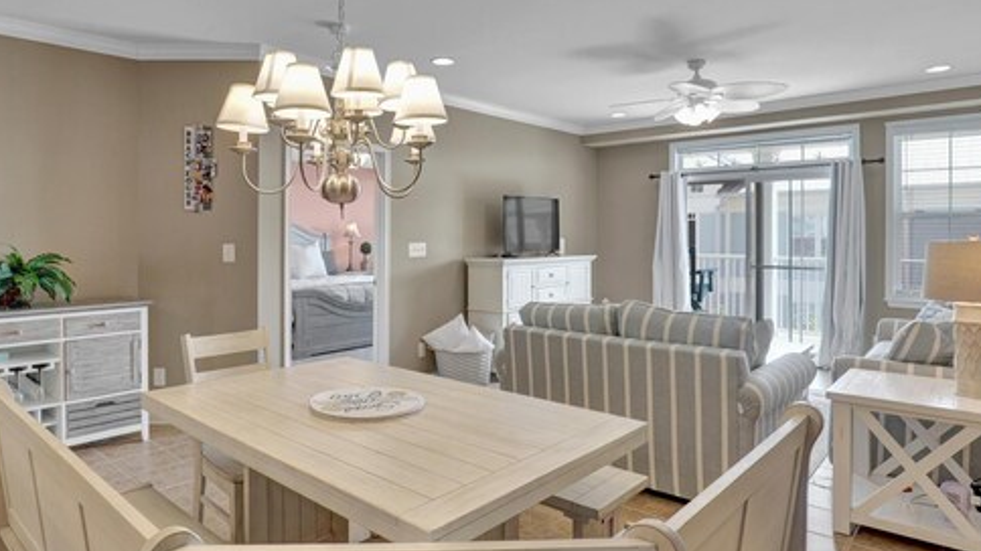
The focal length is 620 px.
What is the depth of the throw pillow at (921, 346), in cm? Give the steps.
Opposite edges: (891, 343), (954, 343)
Actual size ≈ 30.8 cm
Apparent size = 954 - 891 = 63 px
Distance = focal length · actual size / apparent size = 620 · 30.8 / 63 = 303.1 cm
